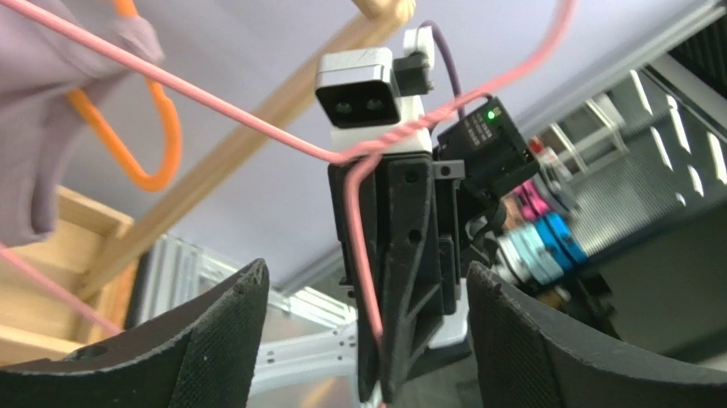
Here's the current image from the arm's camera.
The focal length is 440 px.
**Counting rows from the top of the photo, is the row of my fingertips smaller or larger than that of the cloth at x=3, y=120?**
larger

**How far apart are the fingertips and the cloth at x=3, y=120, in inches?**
12.9

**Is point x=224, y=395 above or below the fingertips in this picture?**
below

